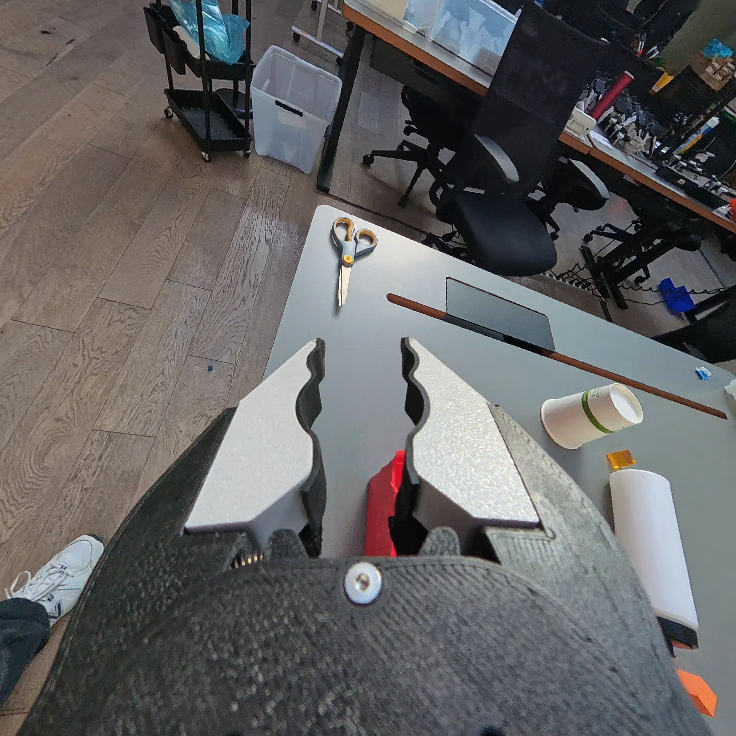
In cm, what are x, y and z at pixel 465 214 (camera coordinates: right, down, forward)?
(39.2, -61.9, 124.2)

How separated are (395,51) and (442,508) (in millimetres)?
1720

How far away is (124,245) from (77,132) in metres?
0.665

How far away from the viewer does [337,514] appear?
1.133 feet

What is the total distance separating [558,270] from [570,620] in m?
2.839

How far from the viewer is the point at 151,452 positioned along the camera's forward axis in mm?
937

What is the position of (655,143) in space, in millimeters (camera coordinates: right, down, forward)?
(1560, -1220, 1676)

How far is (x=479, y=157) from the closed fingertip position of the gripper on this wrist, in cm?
124.9

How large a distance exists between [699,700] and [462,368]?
49.6 cm

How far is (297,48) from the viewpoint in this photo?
8.133ft

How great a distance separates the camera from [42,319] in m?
0.989

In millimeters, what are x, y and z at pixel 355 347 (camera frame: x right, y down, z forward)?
(-19, -30, 454)

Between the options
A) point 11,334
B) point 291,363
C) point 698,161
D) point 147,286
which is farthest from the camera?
point 698,161

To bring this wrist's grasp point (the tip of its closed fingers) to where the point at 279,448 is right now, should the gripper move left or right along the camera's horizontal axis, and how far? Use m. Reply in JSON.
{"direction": "left", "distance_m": 0.021}

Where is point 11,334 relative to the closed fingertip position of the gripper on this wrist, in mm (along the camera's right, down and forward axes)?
(-1083, -89, 787)

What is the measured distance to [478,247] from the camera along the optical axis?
1.200 meters

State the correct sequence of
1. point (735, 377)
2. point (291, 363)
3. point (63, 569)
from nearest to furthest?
point (291, 363) < point (63, 569) < point (735, 377)

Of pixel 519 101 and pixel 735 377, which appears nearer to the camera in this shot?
pixel 735 377

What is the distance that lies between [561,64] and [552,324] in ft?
3.800

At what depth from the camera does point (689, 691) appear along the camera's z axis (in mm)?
382

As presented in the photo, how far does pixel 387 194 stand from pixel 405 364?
85.96 inches

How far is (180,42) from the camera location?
1.199m

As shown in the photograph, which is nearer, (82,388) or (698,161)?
(82,388)

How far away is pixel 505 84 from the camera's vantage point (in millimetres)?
1106

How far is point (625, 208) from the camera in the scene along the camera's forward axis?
3551 mm

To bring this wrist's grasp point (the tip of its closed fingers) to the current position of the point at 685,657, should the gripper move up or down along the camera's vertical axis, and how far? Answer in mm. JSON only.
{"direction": "down", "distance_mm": 410}

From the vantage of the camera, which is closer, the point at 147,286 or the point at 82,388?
the point at 82,388
